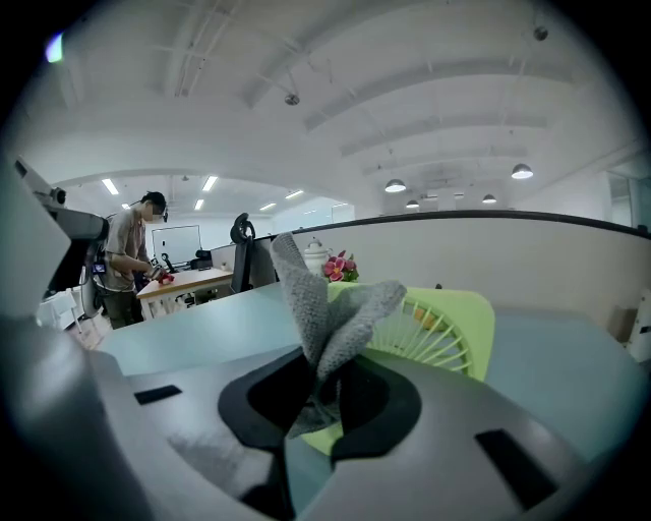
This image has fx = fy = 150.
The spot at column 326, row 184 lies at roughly 383.5 centimetres from the camera.
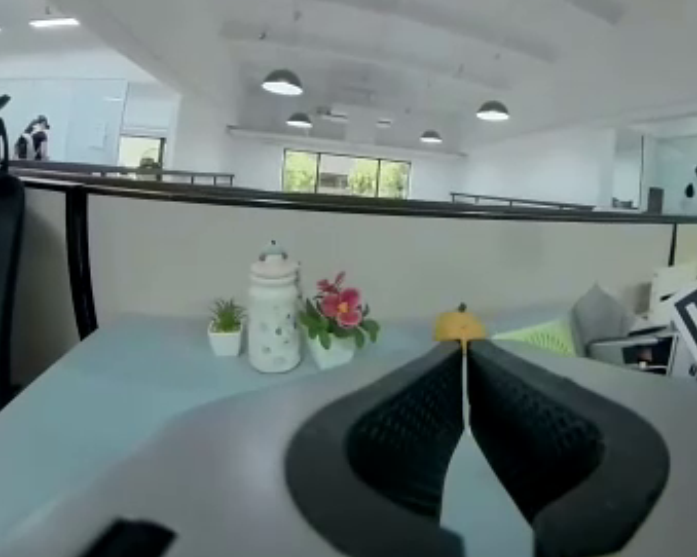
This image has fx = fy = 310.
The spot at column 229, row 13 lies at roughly 358.8 centimetres from the camera.
